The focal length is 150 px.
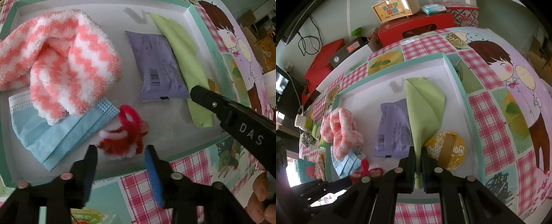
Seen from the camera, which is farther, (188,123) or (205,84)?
(188,123)

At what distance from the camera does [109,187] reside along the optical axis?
0.139 meters

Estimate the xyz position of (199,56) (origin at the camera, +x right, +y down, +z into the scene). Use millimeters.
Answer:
(103, -89, 213)

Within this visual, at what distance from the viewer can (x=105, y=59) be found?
10.3 centimetres

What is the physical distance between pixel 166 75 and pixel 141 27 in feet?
0.288

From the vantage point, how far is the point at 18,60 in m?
0.092

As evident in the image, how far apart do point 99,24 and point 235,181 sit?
33.7 centimetres

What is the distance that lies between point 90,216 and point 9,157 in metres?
0.107

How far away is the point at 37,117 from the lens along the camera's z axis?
0.345 feet

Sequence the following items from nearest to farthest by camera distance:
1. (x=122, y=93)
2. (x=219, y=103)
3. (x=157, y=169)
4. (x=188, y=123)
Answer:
(x=157, y=169) < (x=219, y=103) < (x=122, y=93) < (x=188, y=123)

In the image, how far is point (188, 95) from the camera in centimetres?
16.9

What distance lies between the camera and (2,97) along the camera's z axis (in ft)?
0.335

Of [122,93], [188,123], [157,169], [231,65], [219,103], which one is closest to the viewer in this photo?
[157,169]

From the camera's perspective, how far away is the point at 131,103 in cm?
15.9

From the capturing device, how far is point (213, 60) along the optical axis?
20.4cm

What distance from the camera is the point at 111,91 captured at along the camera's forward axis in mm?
154

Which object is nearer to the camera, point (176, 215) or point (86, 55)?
point (176, 215)

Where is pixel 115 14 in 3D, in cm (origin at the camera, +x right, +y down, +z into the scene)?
(-2.8, -14.2, 17.5)

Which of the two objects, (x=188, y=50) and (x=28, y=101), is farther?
(x=188, y=50)

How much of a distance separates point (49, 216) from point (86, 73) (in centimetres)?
9.8

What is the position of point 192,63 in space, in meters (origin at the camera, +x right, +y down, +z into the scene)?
(0.071, -0.061, 0.169)

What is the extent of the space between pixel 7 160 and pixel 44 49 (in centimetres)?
11.7

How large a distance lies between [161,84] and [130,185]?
11.3cm
